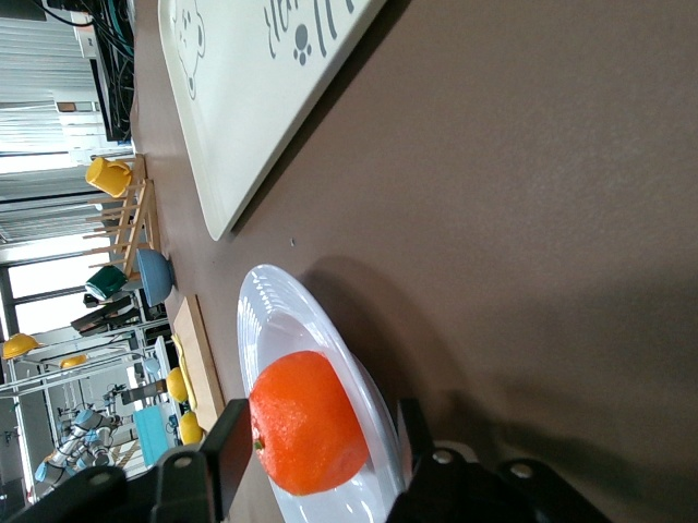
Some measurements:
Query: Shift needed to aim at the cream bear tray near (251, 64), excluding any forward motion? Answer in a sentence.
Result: That's 56 mm to the left and 179 mm up.
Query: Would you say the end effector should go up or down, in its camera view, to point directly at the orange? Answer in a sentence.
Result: Move the hand down.
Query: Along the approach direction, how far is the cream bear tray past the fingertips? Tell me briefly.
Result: 142 mm from the fingertips.
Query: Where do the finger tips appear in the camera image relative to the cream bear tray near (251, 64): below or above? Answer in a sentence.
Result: In the camera image, the finger tips are below the cream bear tray near (251, 64).
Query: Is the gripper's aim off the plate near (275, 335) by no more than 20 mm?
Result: no
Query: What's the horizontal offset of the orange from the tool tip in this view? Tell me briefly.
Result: From here, 7 mm to the left.
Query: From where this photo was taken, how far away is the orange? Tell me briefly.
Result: 187 mm from the camera.
